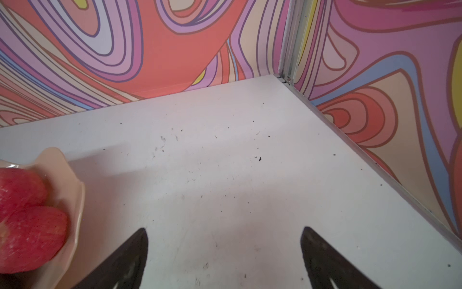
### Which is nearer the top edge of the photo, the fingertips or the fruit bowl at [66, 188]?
The fruit bowl at [66, 188] is nearer the top of the photo than the fingertips.

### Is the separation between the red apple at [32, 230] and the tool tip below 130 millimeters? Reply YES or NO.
NO

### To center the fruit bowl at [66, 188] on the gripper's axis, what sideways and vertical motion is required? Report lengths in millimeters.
Move 188 millimeters left and 46 millimeters down.

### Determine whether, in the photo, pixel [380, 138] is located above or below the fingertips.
Pixel [380, 138] appears above the fingertips in the photo.

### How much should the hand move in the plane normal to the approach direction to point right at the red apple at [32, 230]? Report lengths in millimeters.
It's 179 millimeters left and 51 millimeters down.

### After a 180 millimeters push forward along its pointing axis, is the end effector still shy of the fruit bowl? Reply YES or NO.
NO

